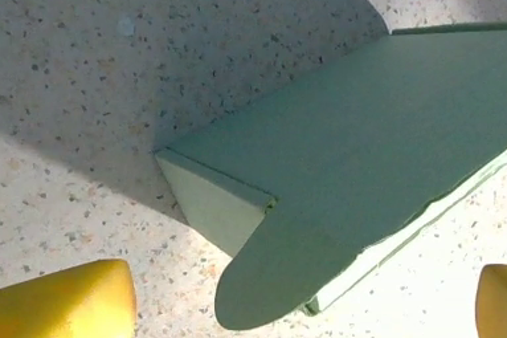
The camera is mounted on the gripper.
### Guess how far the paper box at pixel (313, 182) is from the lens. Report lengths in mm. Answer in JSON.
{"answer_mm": 153}

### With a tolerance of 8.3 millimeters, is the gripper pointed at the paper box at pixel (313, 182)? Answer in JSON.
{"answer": false}

